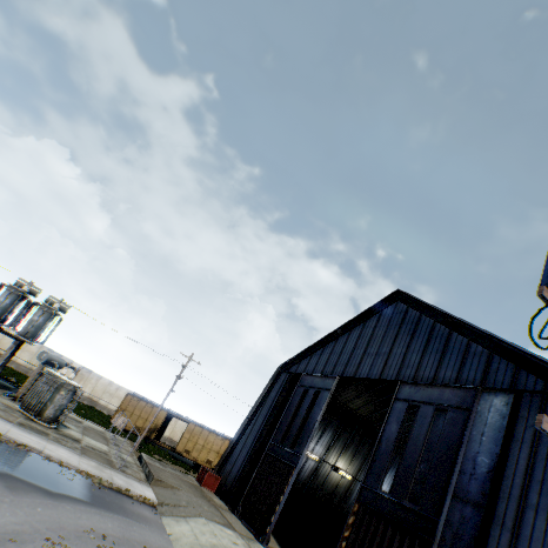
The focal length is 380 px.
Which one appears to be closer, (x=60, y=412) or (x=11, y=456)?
(x=11, y=456)

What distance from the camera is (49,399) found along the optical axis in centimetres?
2381

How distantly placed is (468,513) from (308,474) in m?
22.9

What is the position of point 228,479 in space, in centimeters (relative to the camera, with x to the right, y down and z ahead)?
(-344, 1596, 2793)

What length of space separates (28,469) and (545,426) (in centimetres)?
1899

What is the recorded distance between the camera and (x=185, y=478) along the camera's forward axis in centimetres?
2752

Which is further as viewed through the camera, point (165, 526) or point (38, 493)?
point (165, 526)

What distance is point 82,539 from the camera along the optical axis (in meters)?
11.9

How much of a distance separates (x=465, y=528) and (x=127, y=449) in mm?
26077

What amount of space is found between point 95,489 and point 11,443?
4.51m

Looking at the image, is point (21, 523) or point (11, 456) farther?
point (11, 456)

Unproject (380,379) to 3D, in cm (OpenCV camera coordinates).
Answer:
(606, 609, 2071)

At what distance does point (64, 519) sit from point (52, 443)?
9.08m

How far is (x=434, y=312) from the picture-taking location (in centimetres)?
2064

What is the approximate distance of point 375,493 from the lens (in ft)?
52.6

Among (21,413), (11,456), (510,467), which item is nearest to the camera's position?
(510,467)

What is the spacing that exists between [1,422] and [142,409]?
22.7 meters

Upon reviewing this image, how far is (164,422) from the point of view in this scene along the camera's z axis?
43129mm

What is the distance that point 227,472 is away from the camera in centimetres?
2877

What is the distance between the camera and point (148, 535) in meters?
15.0

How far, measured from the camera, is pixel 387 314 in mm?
24228

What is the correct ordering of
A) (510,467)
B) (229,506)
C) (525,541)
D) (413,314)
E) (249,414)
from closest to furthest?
(525,541) → (510,467) → (413,314) → (229,506) → (249,414)

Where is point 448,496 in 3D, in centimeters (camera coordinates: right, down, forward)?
(658, 844, 1331)
